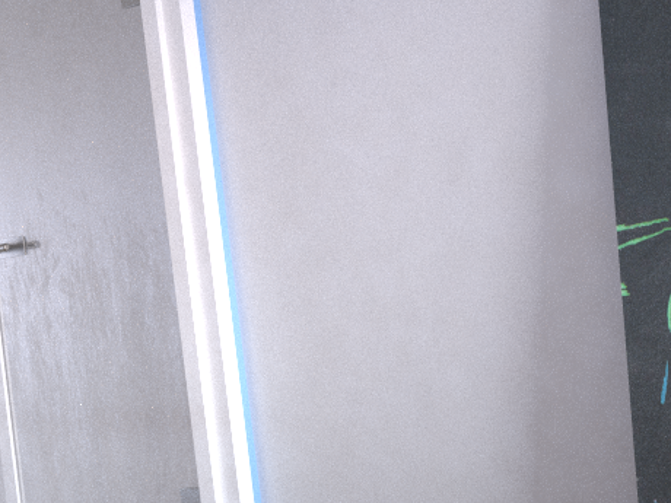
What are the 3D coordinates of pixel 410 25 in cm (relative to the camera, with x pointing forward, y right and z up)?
(322, 19, 56)

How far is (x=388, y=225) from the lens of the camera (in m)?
3.32

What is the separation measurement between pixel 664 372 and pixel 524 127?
686mm

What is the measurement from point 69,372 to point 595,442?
1737 millimetres

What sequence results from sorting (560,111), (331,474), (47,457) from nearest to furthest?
(560,111) < (331,474) < (47,457)

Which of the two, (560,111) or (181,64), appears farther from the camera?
(181,64)

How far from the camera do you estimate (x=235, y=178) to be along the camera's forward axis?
12.0 feet

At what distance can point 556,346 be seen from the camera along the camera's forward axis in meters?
3.03

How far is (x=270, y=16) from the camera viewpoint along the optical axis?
3517mm

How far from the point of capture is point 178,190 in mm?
3641

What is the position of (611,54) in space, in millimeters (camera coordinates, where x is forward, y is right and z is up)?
(2765, 586, 419)

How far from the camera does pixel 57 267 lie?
3.98 metres

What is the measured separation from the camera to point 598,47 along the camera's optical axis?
2.89m

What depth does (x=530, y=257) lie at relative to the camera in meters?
3.05

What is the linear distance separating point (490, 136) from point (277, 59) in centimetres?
72

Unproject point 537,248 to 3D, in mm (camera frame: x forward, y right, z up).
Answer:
(3040, 471, 7)

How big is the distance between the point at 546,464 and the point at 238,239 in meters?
1.11

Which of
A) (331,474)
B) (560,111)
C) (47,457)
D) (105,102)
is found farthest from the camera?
(47,457)

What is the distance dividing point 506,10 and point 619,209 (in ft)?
1.94

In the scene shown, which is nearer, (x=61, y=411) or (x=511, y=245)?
(x=511, y=245)

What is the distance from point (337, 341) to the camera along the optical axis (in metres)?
3.46

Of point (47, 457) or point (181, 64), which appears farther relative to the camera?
point (47, 457)

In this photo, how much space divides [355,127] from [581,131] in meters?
0.66
